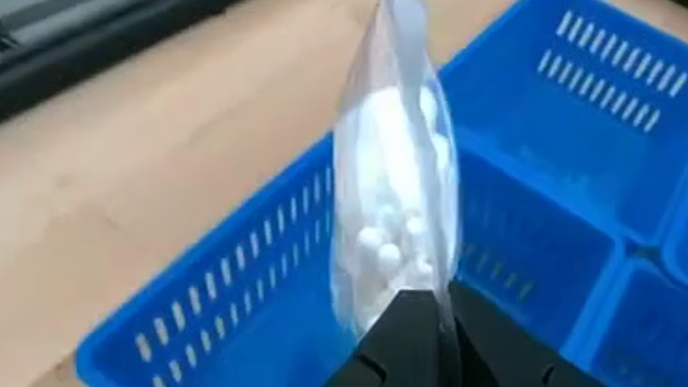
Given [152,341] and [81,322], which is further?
[81,322]

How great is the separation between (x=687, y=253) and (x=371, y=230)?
0.236 m

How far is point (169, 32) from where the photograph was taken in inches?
13.07

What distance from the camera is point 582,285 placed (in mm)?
214

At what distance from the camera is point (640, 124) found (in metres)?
0.336

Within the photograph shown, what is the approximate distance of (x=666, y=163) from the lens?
0.279m

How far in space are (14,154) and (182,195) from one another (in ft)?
0.245

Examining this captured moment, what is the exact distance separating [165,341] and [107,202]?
0.310 feet

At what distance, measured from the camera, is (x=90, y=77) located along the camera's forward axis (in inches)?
12.01

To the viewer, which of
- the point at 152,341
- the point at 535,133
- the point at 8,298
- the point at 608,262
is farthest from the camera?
the point at 535,133

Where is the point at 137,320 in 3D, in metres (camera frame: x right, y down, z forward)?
(-0.058, 0.036, 0.173)

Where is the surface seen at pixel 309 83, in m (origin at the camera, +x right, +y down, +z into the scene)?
(-0.018, -0.059, 0.329)

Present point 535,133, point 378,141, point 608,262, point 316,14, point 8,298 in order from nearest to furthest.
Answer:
1. point 378,141
2. point 608,262
3. point 8,298
4. point 535,133
5. point 316,14

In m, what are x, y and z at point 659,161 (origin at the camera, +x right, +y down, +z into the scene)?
(0.160, -0.016, 0.298)

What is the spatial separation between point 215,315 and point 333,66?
0.177m

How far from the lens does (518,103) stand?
0.341 m

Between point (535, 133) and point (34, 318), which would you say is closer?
point (34, 318)

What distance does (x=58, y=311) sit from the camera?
22.8cm

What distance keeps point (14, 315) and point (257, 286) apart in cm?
8.8

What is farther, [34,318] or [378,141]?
[34,318]

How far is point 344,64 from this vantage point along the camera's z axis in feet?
1.124

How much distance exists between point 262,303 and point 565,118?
208mm

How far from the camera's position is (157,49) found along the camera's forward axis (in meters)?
0.327
